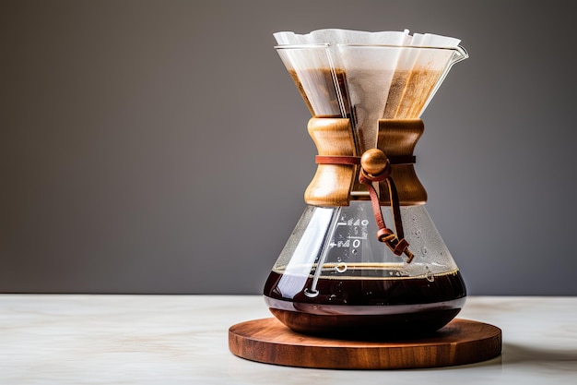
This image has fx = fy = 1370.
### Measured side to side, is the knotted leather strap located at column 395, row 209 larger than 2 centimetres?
Yes

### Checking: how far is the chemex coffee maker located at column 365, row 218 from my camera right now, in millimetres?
The z-distance from the camera to the chemex coffee maker located at column 365, row 218 is 989 millimetres.

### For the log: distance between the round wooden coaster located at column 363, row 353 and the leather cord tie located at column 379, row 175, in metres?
The actual distance between the round wooden coaster located at column 363, row 353 and the leather cord tie located at column 379, row 175 is close to 0.126 metres.

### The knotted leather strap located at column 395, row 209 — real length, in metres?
Taking its longest dimension, the knotted leather strap located at column 395, row 209 measures about 0.082 metres.

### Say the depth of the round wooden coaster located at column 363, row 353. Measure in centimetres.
The depth of the round wooden coaster located at column 363, row 353 is 93.5 centimetres.

